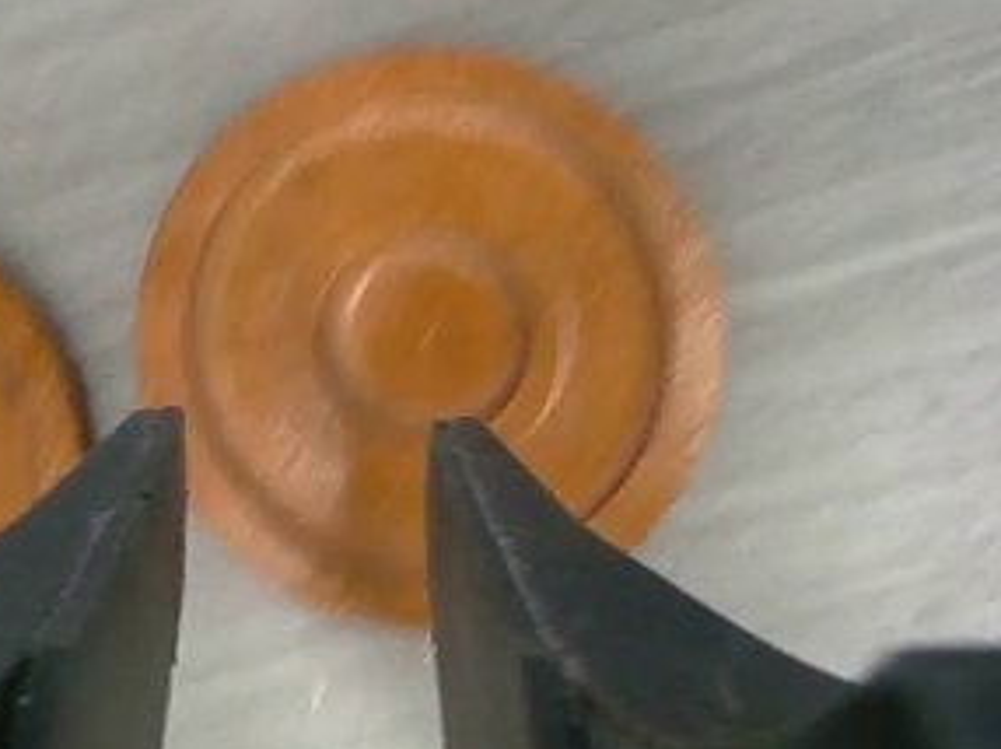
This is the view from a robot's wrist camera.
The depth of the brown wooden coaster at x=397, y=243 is 10.2 inches.
